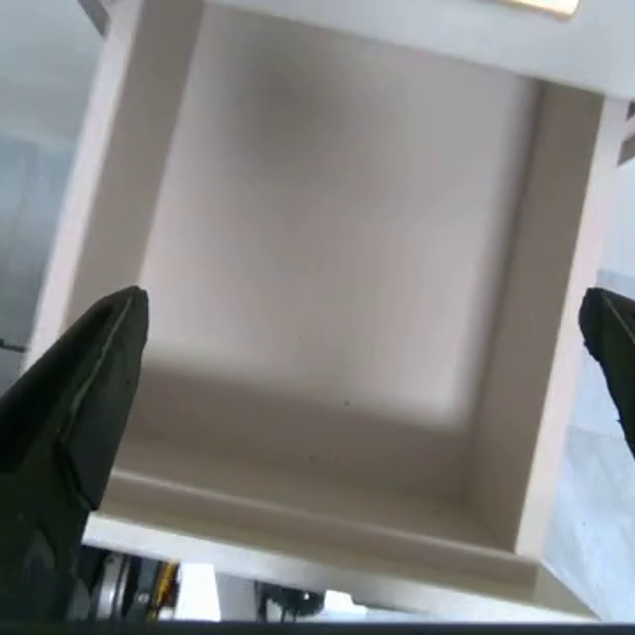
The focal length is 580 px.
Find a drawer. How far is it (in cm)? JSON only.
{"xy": [341, 187], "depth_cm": 47.6}
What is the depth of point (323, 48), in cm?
47.3
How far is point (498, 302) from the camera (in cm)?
47.3
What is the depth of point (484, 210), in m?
0.48
